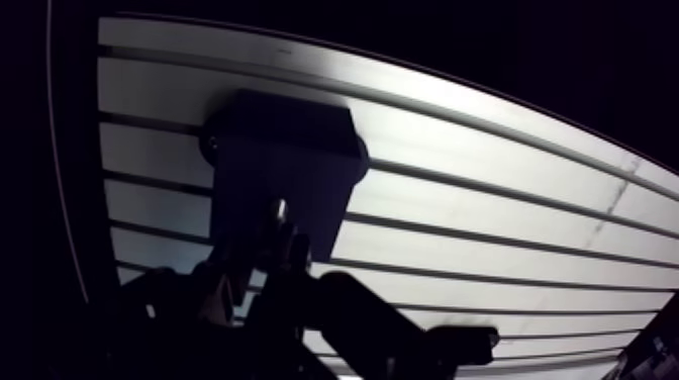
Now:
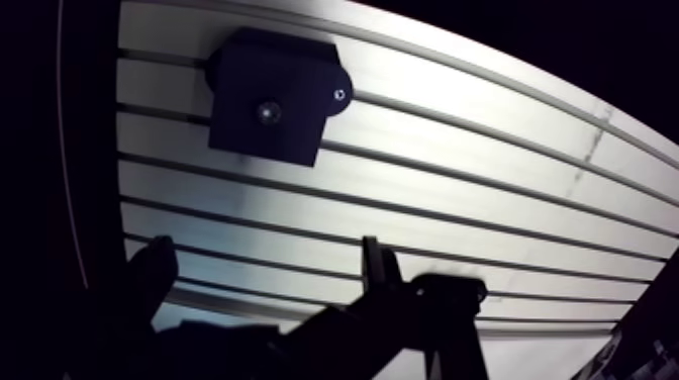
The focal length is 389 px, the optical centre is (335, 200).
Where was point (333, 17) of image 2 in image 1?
[348, 78]
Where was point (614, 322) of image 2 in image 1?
[621, 349]
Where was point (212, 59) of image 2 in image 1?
[207, 126]
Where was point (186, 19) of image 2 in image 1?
[174, 80]
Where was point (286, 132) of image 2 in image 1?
[298, 229]
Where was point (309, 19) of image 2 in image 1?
[318, 79]
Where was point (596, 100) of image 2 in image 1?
[624, 153]
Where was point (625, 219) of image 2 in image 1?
[640, 260]
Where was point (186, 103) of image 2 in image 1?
[181, 172]
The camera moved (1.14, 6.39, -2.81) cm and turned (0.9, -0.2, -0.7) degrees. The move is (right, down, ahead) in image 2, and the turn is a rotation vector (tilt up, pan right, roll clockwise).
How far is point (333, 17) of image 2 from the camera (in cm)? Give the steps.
Same point in image 1: (348, 78)
Lens distortion: too large to triangulate
Estimated depth ≈ 27.1 cm
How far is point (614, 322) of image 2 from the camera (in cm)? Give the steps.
Same point in image 1: (621, 349)
Lens distortion: too large to triangulate
Estimated depth ≈ 55.0 cm
